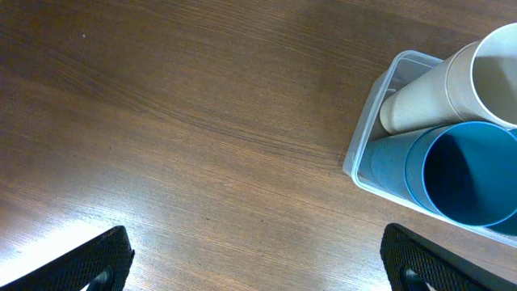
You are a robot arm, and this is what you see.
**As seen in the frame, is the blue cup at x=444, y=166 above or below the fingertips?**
The blue cup at x=444, y=166 appears above the fingertips in the frame.

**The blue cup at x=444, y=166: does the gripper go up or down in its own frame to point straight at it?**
Move down.

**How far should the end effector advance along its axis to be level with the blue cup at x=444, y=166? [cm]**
Approximately 20.2 cm.

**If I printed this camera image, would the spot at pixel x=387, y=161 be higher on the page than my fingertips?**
Yes.

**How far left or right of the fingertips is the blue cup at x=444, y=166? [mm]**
225 mm to the right or so.

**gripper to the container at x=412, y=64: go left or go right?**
The container at x=412, y=64? right.

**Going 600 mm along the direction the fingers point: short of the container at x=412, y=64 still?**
no

